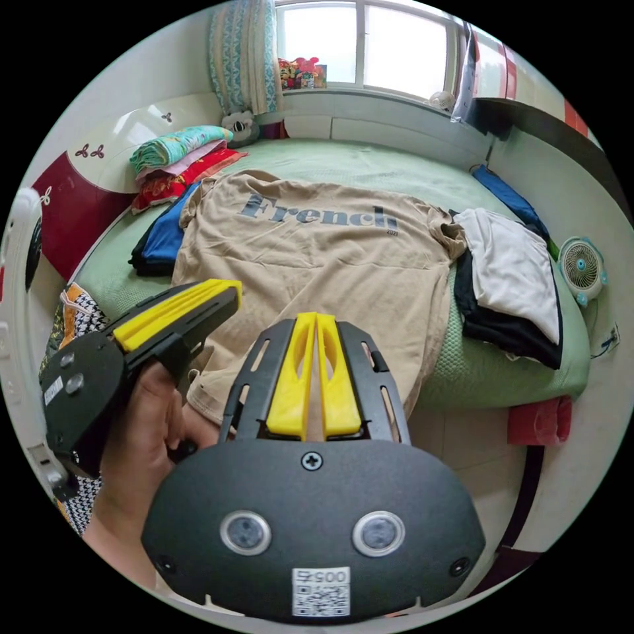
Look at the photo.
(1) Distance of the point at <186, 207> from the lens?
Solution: around 14.0 in
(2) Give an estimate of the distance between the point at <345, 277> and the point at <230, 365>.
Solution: around 10.4 in
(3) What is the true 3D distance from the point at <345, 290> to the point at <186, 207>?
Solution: around 18.3 in
